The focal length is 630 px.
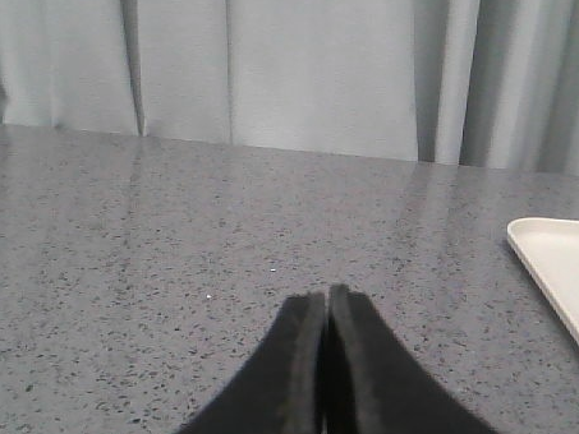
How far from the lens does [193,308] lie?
33.0 centimetres

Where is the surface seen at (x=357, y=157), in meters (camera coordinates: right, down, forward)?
(0.068, -0.060, 0.623)

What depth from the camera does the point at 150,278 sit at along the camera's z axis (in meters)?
0.357

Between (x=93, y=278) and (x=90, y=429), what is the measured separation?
0.403 feet

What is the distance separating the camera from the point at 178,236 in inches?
16.27

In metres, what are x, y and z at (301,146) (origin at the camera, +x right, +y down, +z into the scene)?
(0.012, -0.072, 0.636)

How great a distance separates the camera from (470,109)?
0.635 metres

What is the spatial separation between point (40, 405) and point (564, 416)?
213 mm

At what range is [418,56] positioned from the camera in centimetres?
60.7

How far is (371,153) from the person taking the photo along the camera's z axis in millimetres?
632

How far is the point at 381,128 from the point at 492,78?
126 millimetres

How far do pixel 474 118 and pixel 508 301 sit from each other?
1.074 ft

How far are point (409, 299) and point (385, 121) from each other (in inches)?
11.92

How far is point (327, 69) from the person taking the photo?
602 millimetres

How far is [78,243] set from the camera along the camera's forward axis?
39.5 cm

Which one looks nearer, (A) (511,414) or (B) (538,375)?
(A) (511,414)

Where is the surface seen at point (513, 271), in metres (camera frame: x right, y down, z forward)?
(0.143, 0.035, 0.396)

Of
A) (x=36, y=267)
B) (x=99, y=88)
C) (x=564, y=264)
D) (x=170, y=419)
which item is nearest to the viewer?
(x=170, y=419)

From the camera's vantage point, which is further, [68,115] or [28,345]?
[68,115]

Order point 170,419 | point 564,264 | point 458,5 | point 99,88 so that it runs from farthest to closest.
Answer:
point 99,88, point 458,5, point 564,264, point 170,419

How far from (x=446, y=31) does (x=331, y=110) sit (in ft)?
0.441

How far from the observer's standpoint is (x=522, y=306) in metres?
0.353

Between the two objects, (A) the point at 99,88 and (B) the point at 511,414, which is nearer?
(B) the point at 511,414
